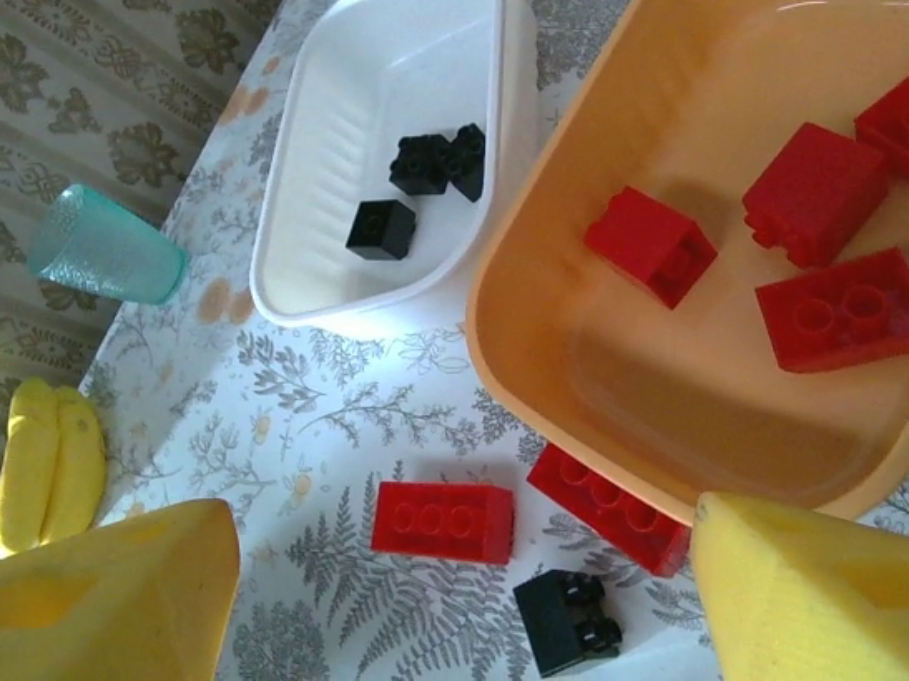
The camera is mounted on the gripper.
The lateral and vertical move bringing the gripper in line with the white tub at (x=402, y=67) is 4cm left and 1cm up.
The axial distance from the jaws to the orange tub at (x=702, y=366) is 16cm.
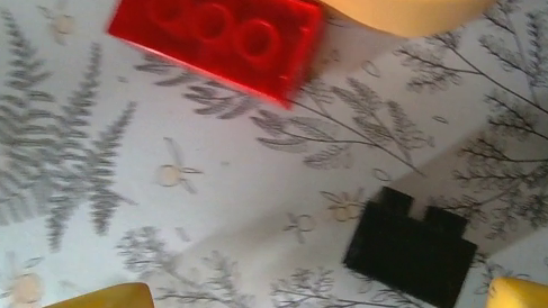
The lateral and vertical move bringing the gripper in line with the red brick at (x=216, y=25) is 3cm left and 4cm up.
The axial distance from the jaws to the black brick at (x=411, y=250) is 2cm.
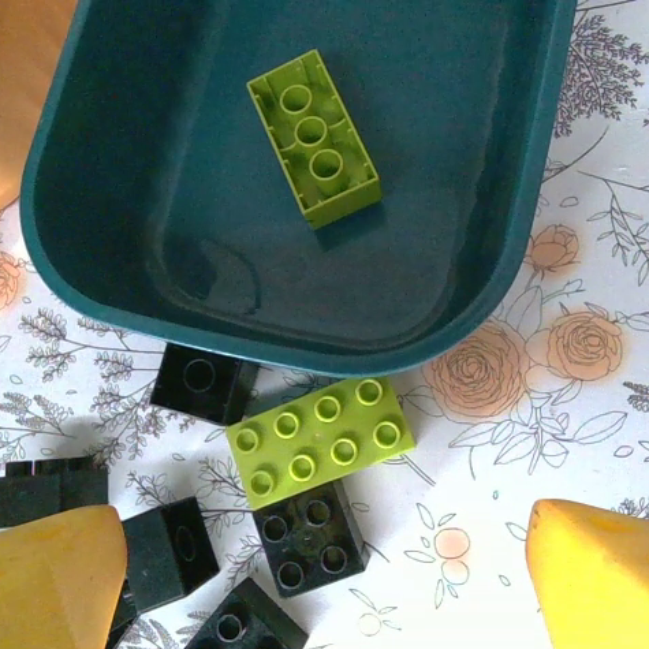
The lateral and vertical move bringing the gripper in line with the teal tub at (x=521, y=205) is 5cm right and 4cm up.
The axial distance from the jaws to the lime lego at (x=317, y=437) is 9cm.
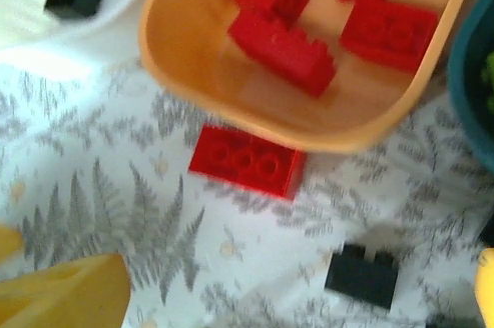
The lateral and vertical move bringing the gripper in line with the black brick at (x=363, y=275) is 3cm right and 7cm down.
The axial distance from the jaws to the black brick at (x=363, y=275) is 6cm.
